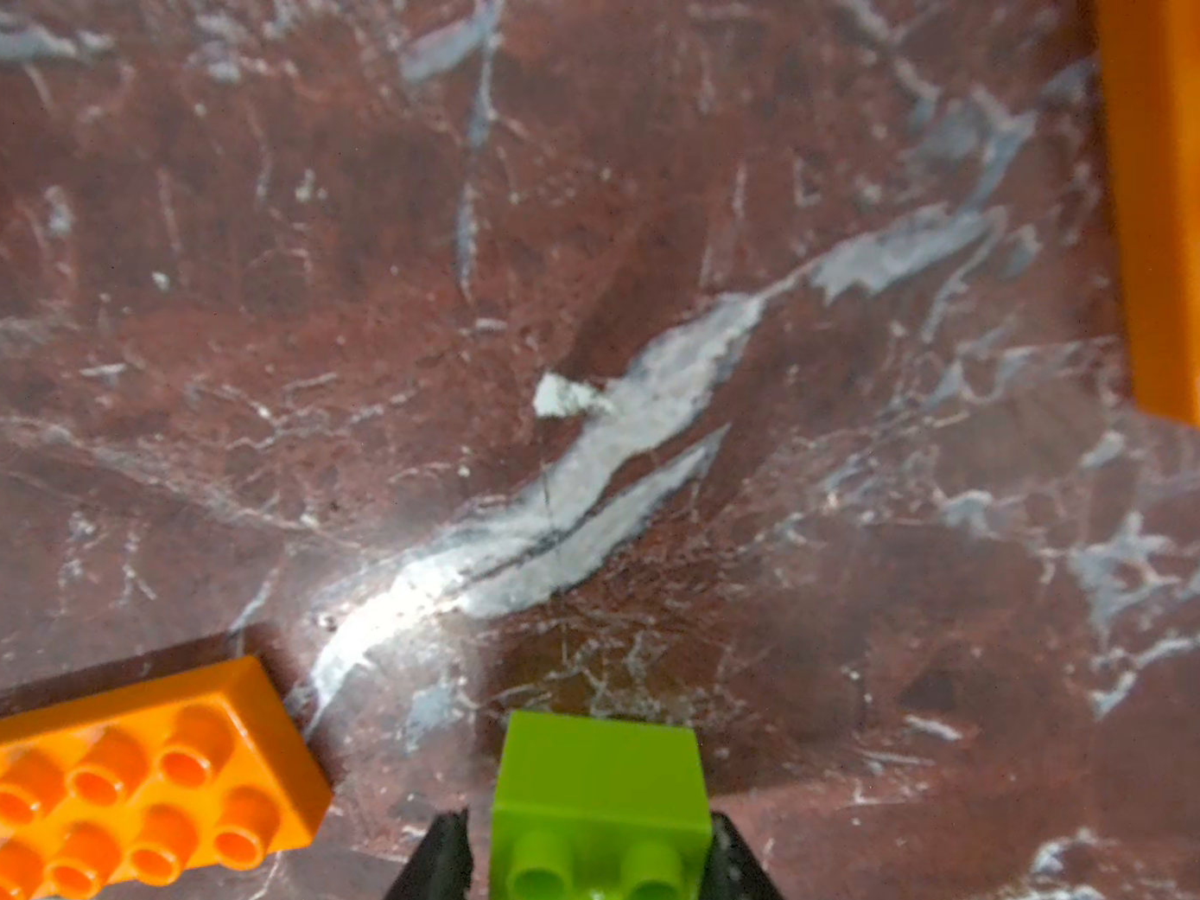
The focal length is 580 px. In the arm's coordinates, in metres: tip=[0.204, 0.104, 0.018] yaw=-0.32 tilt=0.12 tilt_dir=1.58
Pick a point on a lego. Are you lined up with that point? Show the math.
Lego: at (151, 780)
Spot straight below the gripper: (581, 842)
Gap right in the image ≈ -0.071 m
Gap up in the image ≈ 0.008 m
Image right, in the arm's axes = (cos(yaw), sin(yaw)) = (cos(-0.32), sin(-0.32)) = (0.949, -0.315)
Image up, in the arm's axes = (-sin(yaw), cos(yaw)) = (0.315, 0.949)
Move = gap right * image right + gap up * image up = -0.071 * (0.949, -0.315) + 0.008 * (0.315, 0.949) = (-0.065, 0.030) m
Goal = tip + move = (0.204, 0.104) + (-0.065, 0.030) = (0.139, 0.134) m
Length of the move = sqrt((-0.065)^2 + 0.030^2) = 0.072 m
Lined up (within 0.02 m)? 0.072 >= 0.02, so no
